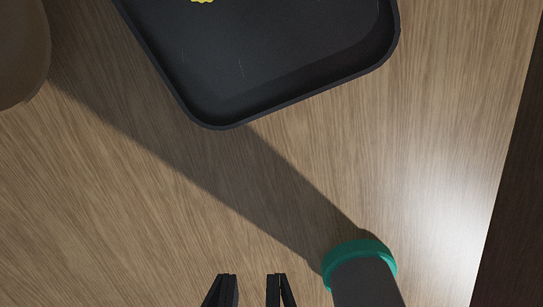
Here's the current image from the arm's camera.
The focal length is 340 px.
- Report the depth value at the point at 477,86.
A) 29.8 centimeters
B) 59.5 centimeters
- A
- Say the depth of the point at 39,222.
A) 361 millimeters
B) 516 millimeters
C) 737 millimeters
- A
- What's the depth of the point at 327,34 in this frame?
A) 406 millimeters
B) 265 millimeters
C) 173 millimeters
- B
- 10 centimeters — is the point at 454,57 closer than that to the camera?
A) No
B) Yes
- A
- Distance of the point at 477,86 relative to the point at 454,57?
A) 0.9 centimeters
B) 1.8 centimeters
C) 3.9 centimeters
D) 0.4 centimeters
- C
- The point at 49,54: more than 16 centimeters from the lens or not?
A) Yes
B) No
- A
